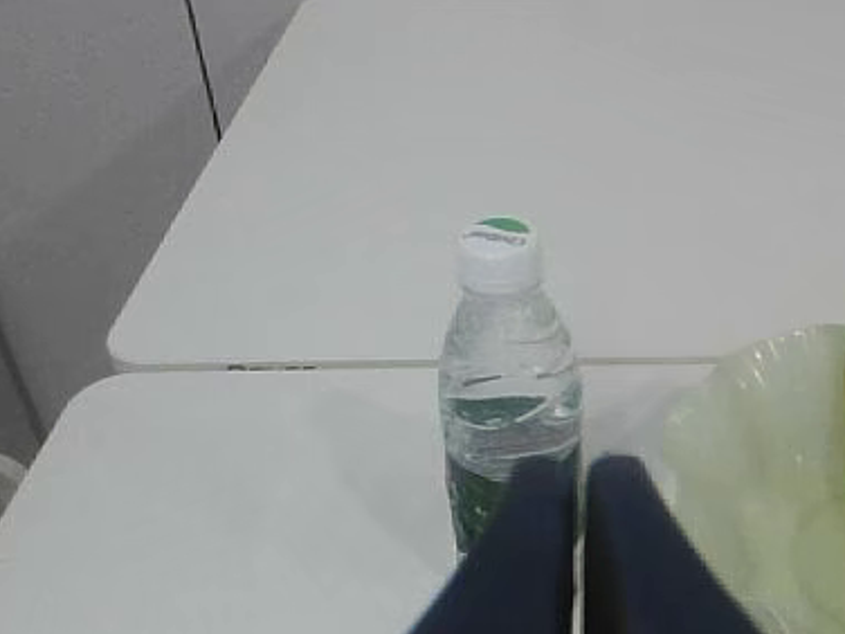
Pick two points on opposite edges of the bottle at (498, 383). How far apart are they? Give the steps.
Real size ≈ 5.6 cm
Edge pixels: (438, 390), (579, 376)
Size in pixels = √((579 - 438)² + (390 - 376)²) = 142 px
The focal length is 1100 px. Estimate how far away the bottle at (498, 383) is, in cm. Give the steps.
Depth = focal length × real size / size in pixels = 1100 × 5.6 / 142 = 43.4 cm
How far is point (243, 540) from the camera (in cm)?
52.5
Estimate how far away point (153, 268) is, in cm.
72.3
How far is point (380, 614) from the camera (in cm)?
48.7
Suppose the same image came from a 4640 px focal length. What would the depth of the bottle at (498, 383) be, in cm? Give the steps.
Depth = focal length × real size / size in pixels = 4640 × 5.6 / 142 = 183.0 cm
